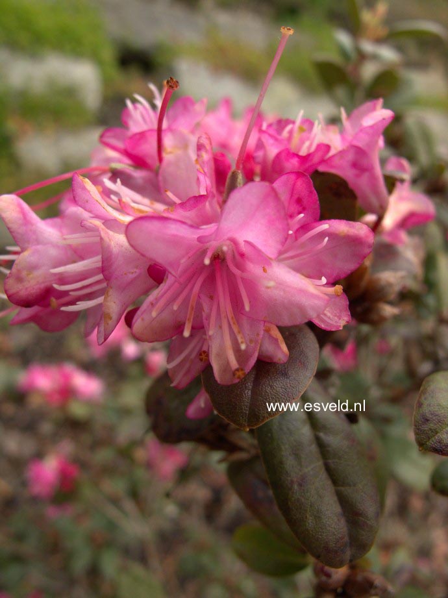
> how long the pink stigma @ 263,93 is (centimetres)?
Roughly 2.3 cm
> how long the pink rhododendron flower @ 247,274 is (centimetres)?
Roughly 3.7 cm
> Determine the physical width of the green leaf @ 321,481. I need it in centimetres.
Roughly 1.6 cm
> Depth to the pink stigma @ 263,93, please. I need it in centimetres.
Roughly 11.2 cm
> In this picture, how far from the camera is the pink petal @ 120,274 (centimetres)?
Roughly 10.9 cm
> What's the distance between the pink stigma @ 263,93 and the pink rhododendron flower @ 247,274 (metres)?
Roughly 0.028 m
